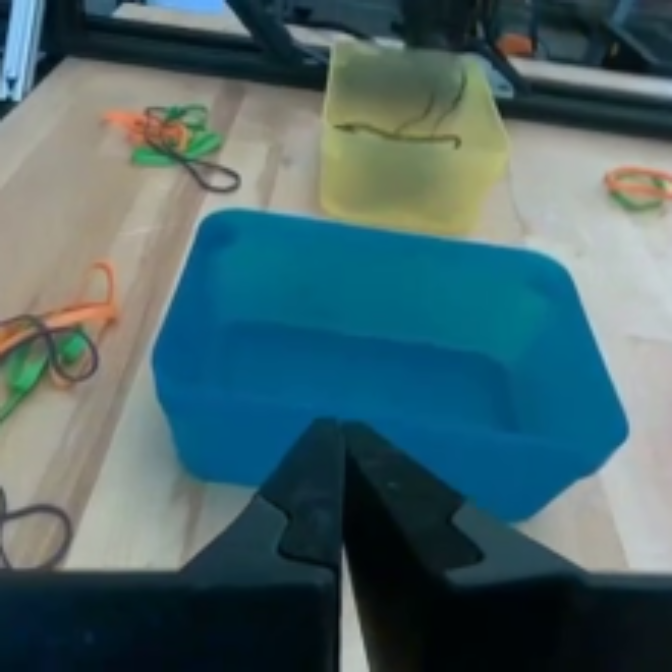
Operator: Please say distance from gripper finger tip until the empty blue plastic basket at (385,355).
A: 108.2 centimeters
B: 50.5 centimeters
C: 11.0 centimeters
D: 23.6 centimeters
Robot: D: 23.6 centimeters
